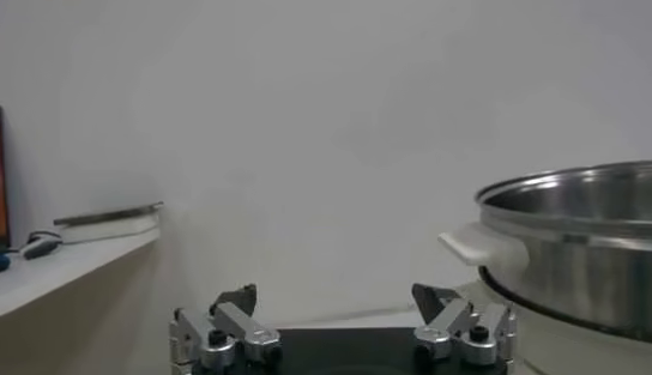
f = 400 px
Operator: What distance is point column 239, row 274 from the camera at, in m? Use a full sentence.
Robot: Relative to the camera, point column 239, row 274 sits at a depth of 0.688 m.
Operator: What is the distance between point column 155, row 366 and point column 378, row 167, measured point to point, in m? Use a full sentence.
Robot: The direct distance between point column 155, row 366 and point column 378, row 167 works out to 0.548 m.
Operator: Estimate the true distance between point column 417, row 116 and point column 625, row 336. Report lengths in m. Use a full sentence.
Robot: The distance separating point column 417, row 116 and point column 625, row 336 is roughly 0.451 m.
Operator: Is point column 625, row 336 at less than 0.1 m from the camera?
Robot: no
Operator: Looking at this photo, what's the depth of point column 523, row 73, in m? Use a full sentence.
Robot: The camera sees point column 523, row 73 at a depth of 0.628 m.
Operator: how far away is point column 417, row 116 from the camera in this shot
Report lengths in m. Use a full sentence.
Robot: In camera coordinates, point column 417, row 116 has a depth of 0.644 m.
Operator: I'd like to know the distance between point column 239, row 274 and point column 523, row 73. Report lengths in m. Use a full sentence.
Robot: In the real scene, point column 239, row 274 and point column 523, row 73 are separated by 0.569 m, point to point.
